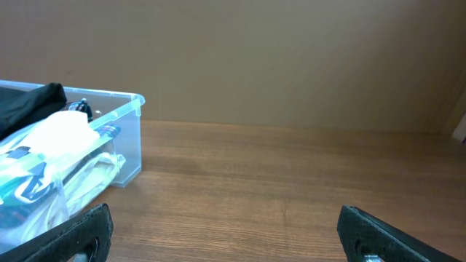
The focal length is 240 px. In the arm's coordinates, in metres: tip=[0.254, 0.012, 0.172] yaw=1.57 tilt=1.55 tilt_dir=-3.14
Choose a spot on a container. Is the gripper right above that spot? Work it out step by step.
Container: pixel (60, 193)
Where the gripper would land: below the picture
Offset right in the picture ≈ -0.206 m
Offset up in the picture ≈ 0.154 m
Picture right, in the arm's axes = (cos(yaw), sin(yaw)) = (cos(1.57), sin(1.57)) = (0.001, 1.000)
Picture up, in the arm's axes = (-sin(yaw), cos(yaw)) = (-1.000, 0.001)
Move = offset right · picture right + offset up · picture up = -0.206 · (0.001, 1.000) + 0.154 · (-1.000, 0.001) = (-0.154, -0.206) m
Target = tip + move = (0.254, 0.012) + (-0.154, -0.206) = (0.100, -0.194) m
Distance to move = √((-0.154)² + (-0.206)²) = 0.257 m
Lined up (within 0.02 m)? 0.257 ≥ 0.02, so no
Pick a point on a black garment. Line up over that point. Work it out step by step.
Black garment: pixel (26, 106)
Where the gripper would land: below the picture
Offset right in the picture ≈ -0.304 m
Offset up in the picture ≈ 0.255 m
Picture right, in the arm's axes = (cos(yaw), sin(yaw)) = (cos(1.57), sin(1.57)) = (0.001, 1.000)
Picture up, in the arm's axes = (-sin(yaw), cos(yaw)) = (-1.000, 0.001)
Move = offset right · picture right + offset up · picture up = -0.304 · (0.001, 1.000) + 0.255 · (-1.000, 0.001) = (-0.255, -0.304) m
Target = tip + move = (0.254, 0.012) + (-0.255, -0.304) = (-0.001, -0.292) m
Distance to move = √((-0.255)² + (-0.304)²) = 0.397 m
Lined up to begin with (within 0.02 m)? 0.397 ≥ 0.02, so no
